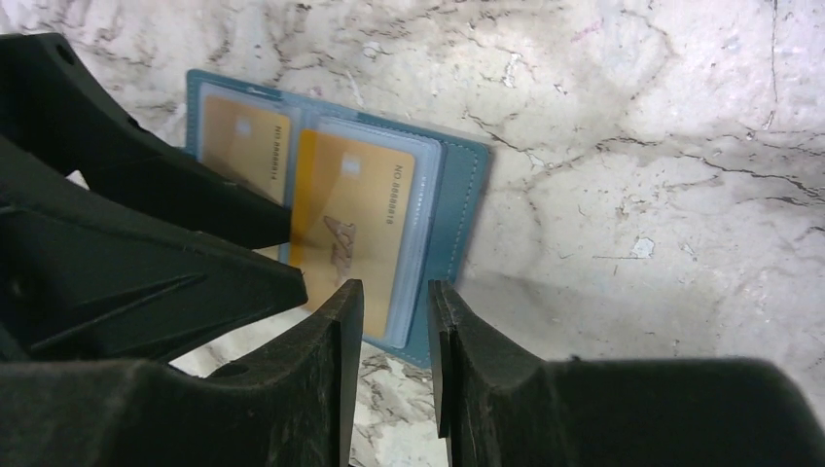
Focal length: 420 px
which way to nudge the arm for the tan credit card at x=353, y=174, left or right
left
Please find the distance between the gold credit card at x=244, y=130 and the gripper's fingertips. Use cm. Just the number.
10.9
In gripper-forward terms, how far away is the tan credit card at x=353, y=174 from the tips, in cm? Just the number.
5.2
